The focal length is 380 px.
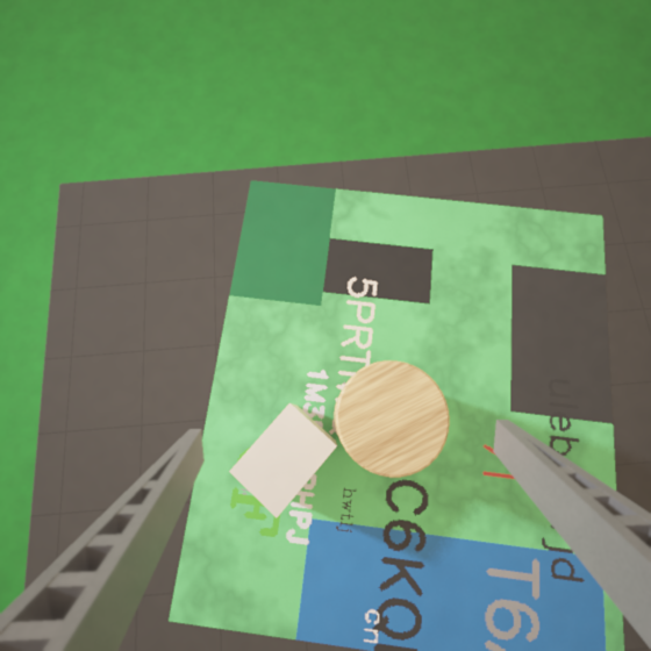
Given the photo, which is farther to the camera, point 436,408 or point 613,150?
point 613,150

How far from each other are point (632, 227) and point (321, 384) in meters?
0.243

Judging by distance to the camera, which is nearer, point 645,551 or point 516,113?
point 645,551

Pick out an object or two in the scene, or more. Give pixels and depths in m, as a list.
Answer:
- block [284, 458]: 0.192 m
- cylinder [392, 419]: 0.170 m

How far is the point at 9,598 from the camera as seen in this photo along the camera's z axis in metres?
1.022

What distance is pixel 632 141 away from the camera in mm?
283

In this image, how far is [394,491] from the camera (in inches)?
9.02

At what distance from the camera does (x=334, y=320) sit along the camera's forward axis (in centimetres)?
25.4

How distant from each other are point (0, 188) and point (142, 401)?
154.6cm

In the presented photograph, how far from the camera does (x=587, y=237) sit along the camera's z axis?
26.6 cm

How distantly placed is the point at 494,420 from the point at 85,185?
1.070 ft

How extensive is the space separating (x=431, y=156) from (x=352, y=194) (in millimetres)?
67

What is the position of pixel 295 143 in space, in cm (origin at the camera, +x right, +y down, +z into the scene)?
(-10.4, -63.6, 133.8)

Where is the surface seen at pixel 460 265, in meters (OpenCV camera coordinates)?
(0.093, -0.041, 0.262)

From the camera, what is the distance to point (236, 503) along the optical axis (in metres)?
0.228

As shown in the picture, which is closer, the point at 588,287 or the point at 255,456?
the point at 255,456

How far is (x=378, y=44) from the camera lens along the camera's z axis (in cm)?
143.3

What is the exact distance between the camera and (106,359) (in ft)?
0.819
